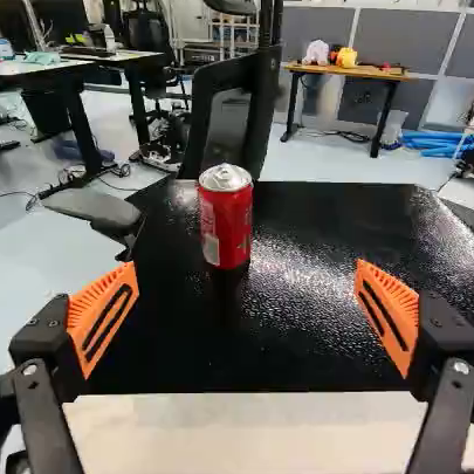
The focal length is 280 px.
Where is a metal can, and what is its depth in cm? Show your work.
Position in the image: (226, 226)
Edges: (225, 163), (225, 268)
Size in the image = 268 - 163 = 105 px
Actual size ~ 11.5 cm
Depth = focal length * actual size / size in the image = 280 * 11.5 / 105 = 30.7 cm
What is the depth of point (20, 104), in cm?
367.6
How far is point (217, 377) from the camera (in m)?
0.227
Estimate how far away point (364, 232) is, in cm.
39.2
